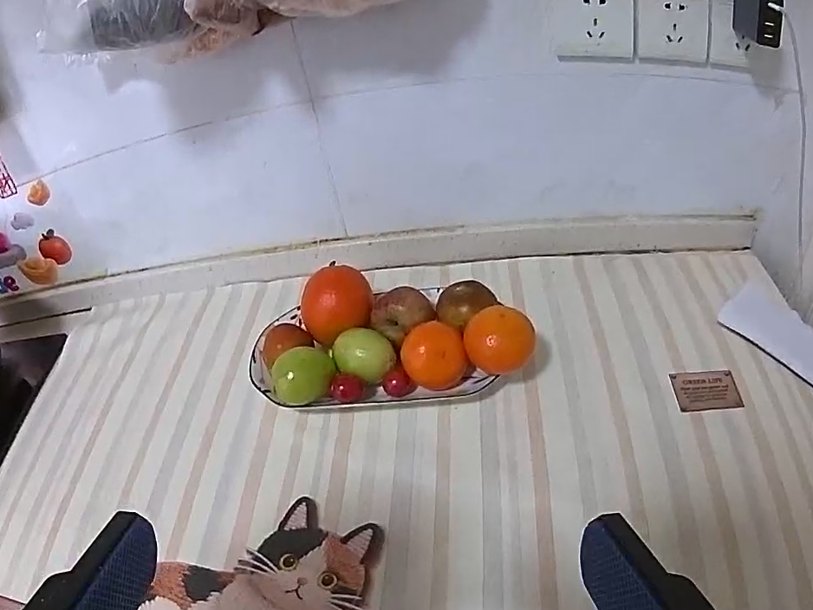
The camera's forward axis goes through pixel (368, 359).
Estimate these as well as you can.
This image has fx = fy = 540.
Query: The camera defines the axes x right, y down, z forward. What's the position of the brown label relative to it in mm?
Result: (349, 23, 454)
